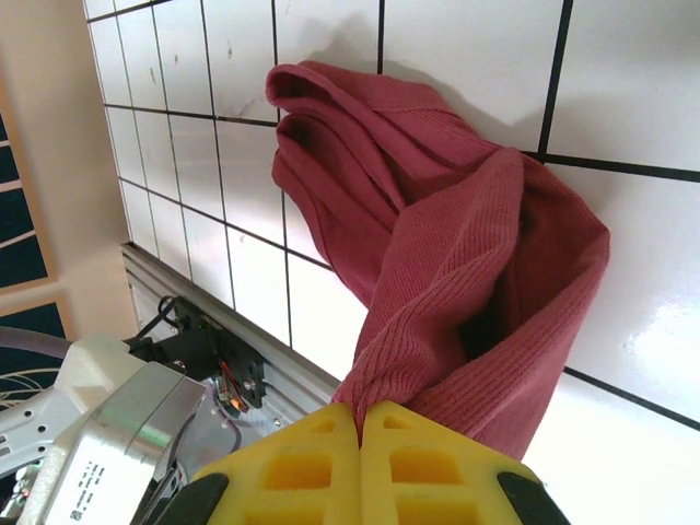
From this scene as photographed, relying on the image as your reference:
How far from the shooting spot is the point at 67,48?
58.0cm

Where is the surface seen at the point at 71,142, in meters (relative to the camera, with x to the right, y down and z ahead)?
(-0.401, -0.180, 0.617)

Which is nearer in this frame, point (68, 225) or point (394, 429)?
point (394, 429)

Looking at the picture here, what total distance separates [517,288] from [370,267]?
0.307 ft

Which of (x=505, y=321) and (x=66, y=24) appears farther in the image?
(x=66, y=24)

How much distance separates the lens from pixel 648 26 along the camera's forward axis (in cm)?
15.5

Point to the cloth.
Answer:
(438, 252)

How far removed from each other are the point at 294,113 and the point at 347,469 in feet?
0.815

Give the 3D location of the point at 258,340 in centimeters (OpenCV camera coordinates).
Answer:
(-9.4, 7.6, 44.5)

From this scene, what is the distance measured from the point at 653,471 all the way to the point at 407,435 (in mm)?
189

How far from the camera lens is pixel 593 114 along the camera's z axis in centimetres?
17.5

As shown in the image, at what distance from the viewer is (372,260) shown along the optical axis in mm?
259

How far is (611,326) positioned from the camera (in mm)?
192

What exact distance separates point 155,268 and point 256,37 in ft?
1.323

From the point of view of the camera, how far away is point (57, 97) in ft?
1.938

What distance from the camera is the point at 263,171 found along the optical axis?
1.169 ft

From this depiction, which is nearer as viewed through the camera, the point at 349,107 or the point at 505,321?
the point at 505,321

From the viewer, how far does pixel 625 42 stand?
0.161m
